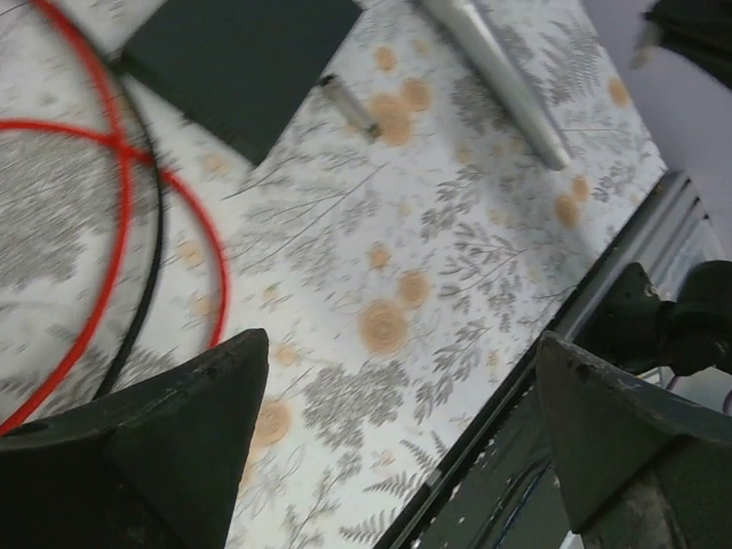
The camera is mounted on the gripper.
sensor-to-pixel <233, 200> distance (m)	0.331
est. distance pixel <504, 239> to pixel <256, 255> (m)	0.233
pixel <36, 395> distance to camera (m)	0.254
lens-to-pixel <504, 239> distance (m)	0.448
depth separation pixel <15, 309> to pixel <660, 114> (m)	0.355
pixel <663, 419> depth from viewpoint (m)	0.078
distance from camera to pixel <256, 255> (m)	0.331
